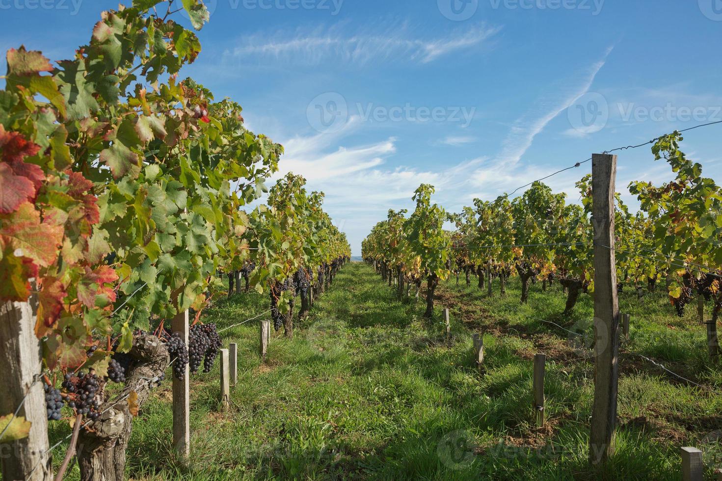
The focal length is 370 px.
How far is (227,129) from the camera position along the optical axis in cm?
349

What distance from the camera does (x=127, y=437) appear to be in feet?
7.94

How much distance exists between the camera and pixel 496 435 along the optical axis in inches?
155

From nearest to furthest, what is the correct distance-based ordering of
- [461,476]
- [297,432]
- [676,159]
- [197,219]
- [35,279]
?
[35,279] < [197,219] < [461,476] < [297,432] < [676,159]

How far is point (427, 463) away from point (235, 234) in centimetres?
273

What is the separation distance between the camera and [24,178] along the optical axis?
101cm

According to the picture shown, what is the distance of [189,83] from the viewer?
3244 millimetres

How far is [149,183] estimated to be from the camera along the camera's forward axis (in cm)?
212

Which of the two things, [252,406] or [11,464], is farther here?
[252,406]

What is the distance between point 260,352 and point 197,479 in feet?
11.2

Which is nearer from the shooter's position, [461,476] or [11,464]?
[11,464]

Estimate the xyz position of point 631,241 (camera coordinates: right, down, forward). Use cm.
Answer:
(713, 2, 984)

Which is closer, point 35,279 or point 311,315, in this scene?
point 35,279

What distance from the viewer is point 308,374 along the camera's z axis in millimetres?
5707

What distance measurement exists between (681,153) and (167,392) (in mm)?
7944

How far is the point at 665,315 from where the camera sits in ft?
31.0

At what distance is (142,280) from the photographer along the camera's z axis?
7.60ft

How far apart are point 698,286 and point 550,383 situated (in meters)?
3.92

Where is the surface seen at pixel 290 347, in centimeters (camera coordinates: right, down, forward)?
(-125, 191, 666)

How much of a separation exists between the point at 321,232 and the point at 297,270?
8.38 ft

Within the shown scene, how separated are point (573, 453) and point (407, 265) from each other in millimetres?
7739

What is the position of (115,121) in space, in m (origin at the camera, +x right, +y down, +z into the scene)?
(-1.12, -0.54, 1.71)

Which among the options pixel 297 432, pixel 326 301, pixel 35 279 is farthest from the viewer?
pixel 326 301
